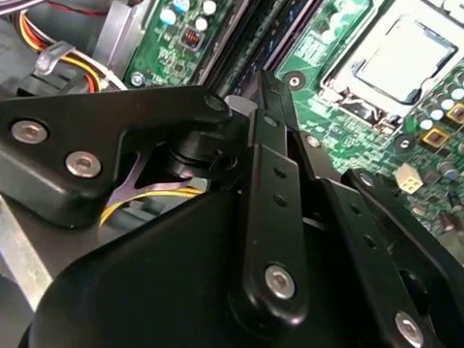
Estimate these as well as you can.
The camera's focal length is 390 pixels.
How far should the jaws open to grab the processor socket? Report lengths in centimetres.

Close to 6.6cm.

How far is it from the processor socket near (407, 44) over to the green motherboard near (416, 70)? Report lengths in centimetres.

About 1.5cm.

Camera-to-processor socket range? Report lengths in centimetres.

It's 18.3cm away.

